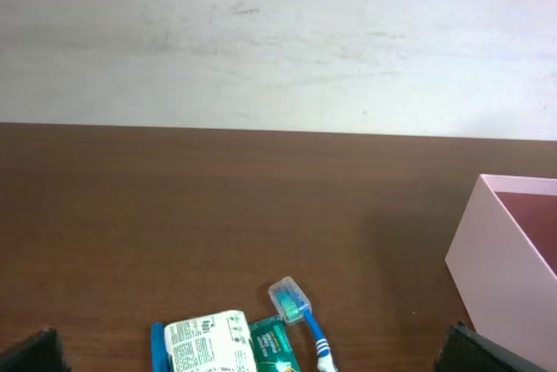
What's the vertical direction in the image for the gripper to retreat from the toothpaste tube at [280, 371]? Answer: up
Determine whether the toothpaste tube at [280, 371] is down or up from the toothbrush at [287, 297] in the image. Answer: down
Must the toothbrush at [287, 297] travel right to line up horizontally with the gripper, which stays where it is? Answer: nope
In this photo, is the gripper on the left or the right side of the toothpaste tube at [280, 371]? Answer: left
